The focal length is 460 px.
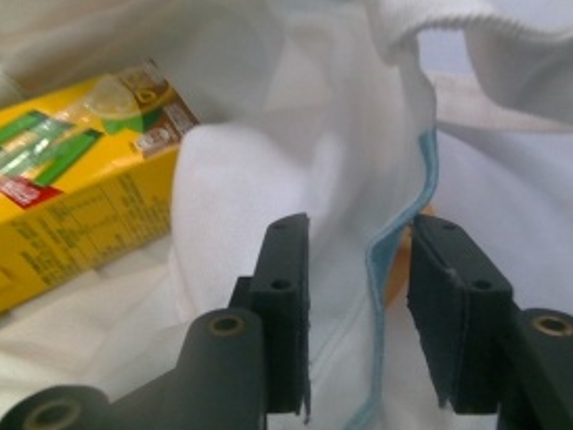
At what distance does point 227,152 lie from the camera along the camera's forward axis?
0.543 ft

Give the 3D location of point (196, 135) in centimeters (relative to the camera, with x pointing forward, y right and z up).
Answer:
(16.7, -3.2, 2.9)

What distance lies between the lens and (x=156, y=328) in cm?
16.0

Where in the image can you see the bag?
[307,154]

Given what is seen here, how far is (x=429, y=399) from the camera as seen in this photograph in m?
0.139

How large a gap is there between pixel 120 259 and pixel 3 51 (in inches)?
4.85

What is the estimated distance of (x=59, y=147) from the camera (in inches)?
6.87

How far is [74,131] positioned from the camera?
0.591ft

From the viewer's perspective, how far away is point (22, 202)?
0.159m

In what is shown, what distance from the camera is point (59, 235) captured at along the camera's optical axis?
16.8 cm

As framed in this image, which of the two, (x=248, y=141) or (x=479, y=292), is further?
(x=248, y=141)

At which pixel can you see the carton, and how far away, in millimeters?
(22,204), 159 millimeters

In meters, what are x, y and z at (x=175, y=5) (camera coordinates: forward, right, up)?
(0.227, -0.053, 0.102)

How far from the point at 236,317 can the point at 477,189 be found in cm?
15.1

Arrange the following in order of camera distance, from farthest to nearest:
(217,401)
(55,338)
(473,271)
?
(55,338), (473,271), (217,401)

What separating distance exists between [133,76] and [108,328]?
0.346ft

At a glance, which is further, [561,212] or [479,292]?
[561,212]

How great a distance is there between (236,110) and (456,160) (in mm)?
108

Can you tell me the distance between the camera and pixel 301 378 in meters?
0.078
